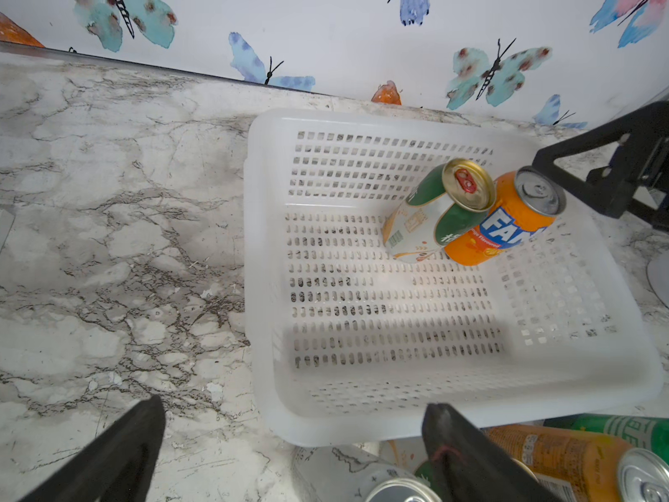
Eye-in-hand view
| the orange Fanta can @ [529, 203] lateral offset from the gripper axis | right: 21 cm |
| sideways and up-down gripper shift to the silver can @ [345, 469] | right: 3 cm, then down: 9 cm |
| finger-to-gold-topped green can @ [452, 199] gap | 23 cm |
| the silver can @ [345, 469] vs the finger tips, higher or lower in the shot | lower |
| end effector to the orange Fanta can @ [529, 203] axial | 19 cm |
